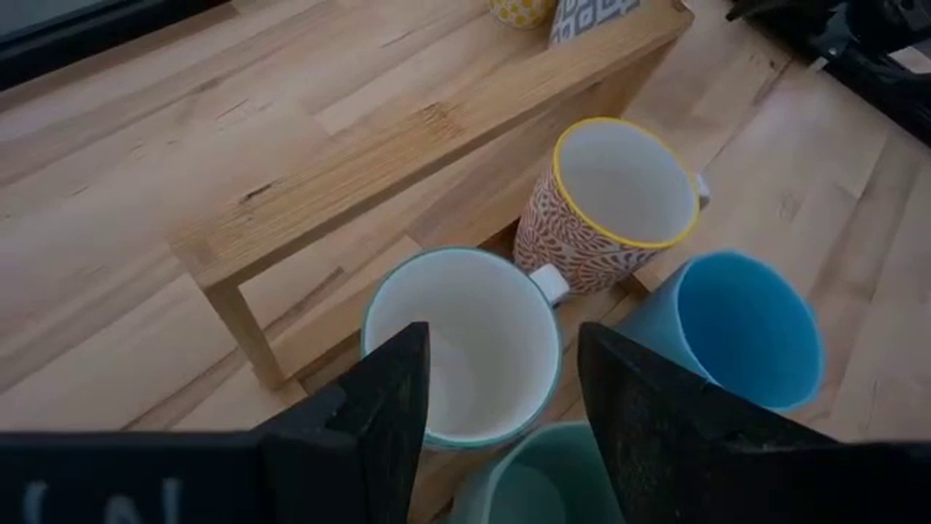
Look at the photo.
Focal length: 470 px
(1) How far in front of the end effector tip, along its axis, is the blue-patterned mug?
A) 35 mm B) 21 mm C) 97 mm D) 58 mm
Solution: C) 97 mm
